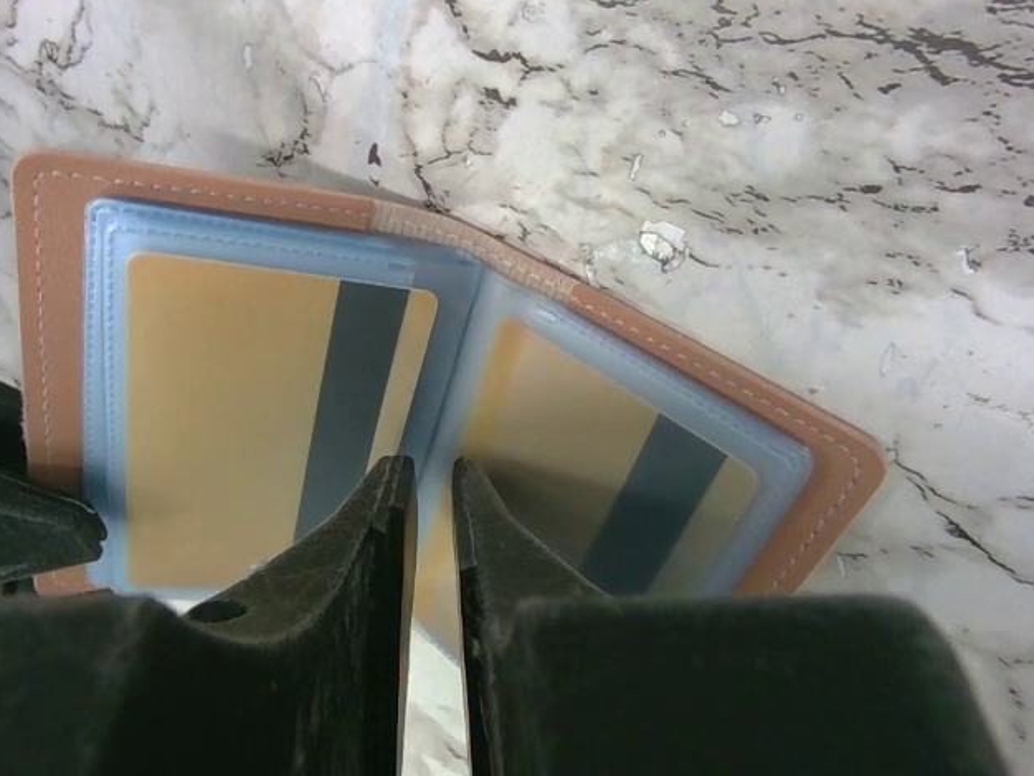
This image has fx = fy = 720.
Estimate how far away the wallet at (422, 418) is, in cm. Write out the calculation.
Actual size ≈ 15.1 cm
Edge pixels: (24, 369), (881, 475)
Size in the image = sqrt((881 - 24)^2 + (475 - 369)^2) = 864 px
Depth = focal length * actual size / size in the image = 720 * 15.1 / 864 = 12.6 cm
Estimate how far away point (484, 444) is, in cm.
14.6
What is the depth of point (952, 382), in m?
0.102
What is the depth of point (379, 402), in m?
0.145
